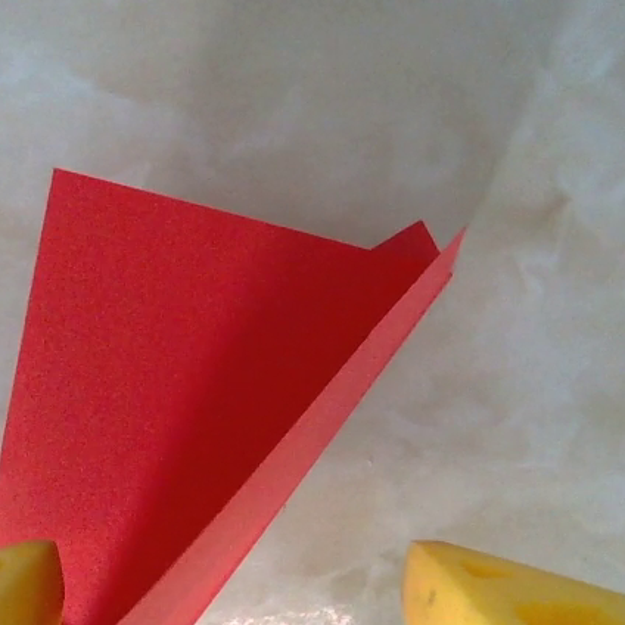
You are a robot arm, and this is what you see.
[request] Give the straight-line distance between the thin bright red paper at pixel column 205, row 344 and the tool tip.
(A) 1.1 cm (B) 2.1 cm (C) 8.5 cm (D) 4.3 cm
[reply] (D)
